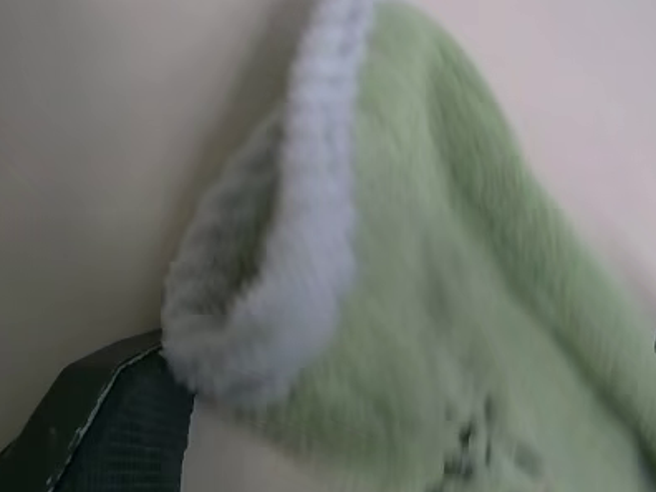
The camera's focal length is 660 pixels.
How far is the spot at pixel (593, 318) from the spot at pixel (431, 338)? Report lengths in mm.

62 millimetres

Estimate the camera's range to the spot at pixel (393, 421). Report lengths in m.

0.098 metres

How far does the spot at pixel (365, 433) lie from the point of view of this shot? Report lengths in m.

0.096 metres

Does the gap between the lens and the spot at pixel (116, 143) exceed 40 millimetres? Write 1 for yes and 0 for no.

1

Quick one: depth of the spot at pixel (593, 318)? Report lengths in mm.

154 millimetres

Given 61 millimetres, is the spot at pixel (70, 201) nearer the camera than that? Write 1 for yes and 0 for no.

0

